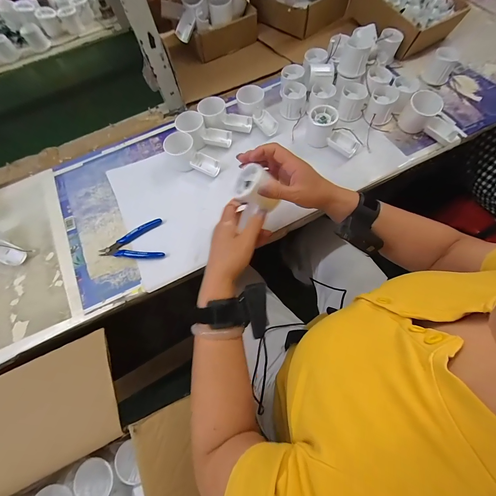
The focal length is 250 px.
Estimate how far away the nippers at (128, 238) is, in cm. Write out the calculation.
Edge pixels: (101, 256), (163, 252)
Physical size ≈ 11.5 cm
Apparent size = √((163 - 101)² + (256 - 252)²) = 62 px
Depth = focal length × physical size / apparent size = 250 × 11.5 / 62 = 46.4 cm
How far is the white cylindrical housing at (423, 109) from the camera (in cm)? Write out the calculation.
Edge pixels: (436, 93), (401, 130)
Physical size ≈ 10.3 cm
Apparent size = √((436 - 401)² + (130 - 93)²) = 51 px
Depth = focal length × physical size / apparent size = 250 × 10.3 / 51 = 50.5 cm
